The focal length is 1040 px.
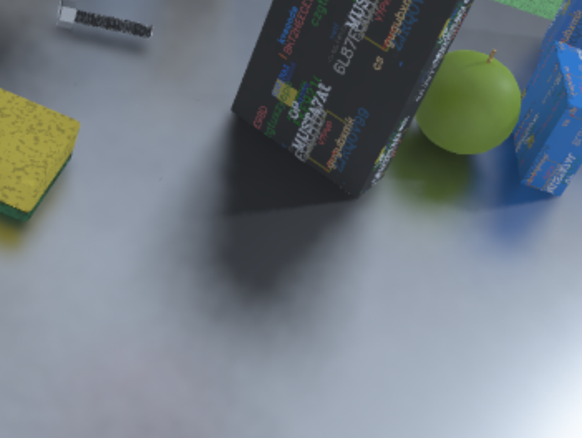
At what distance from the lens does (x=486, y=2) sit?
3.016ft

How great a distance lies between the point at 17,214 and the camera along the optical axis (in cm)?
52.4

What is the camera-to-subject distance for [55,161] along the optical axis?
0.532 metres

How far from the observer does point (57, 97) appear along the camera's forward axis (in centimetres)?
61.1

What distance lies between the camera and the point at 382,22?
0.577 m

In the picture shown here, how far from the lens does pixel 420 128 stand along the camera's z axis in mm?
723

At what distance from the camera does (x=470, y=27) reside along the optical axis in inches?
34.26

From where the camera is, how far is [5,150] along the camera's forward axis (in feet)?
1.710
